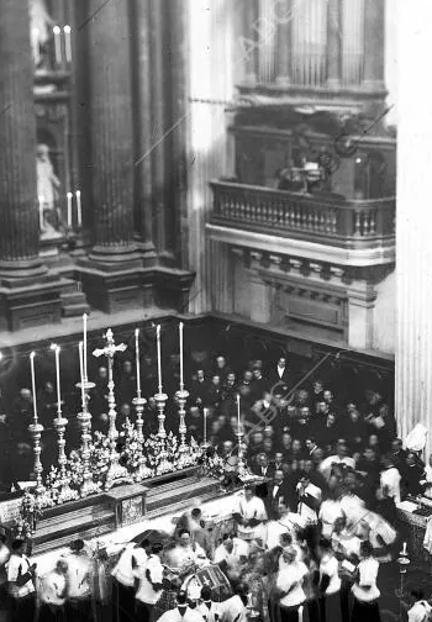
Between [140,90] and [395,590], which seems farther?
[140,90]

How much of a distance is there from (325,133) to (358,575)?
6.15 metres

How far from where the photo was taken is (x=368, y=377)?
17750 millimetres

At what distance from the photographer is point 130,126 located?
18.9 meters

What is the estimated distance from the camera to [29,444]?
1715 centimetres

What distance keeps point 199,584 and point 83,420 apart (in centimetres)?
298

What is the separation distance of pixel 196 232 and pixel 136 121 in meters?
1.69

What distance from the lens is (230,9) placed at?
727 inches

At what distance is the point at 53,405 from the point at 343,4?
6.09m

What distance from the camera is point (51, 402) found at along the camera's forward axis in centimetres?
1774

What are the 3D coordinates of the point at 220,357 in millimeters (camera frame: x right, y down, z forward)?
(55, 582, 18067)

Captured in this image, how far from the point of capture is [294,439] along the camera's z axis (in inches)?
680

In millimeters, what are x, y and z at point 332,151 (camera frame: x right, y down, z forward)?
(1472, -2016, 17941)

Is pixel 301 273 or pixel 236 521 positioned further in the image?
pixel 301 273

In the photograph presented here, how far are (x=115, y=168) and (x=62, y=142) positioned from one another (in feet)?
4.41

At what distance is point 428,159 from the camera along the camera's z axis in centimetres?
1652

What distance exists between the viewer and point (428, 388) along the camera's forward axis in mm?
17061

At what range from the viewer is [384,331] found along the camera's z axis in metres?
17.6

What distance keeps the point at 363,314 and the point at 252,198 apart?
7.08ft

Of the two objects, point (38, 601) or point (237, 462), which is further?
point (237, 462)

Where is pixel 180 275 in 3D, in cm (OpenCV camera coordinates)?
(-47, -47, 1890)
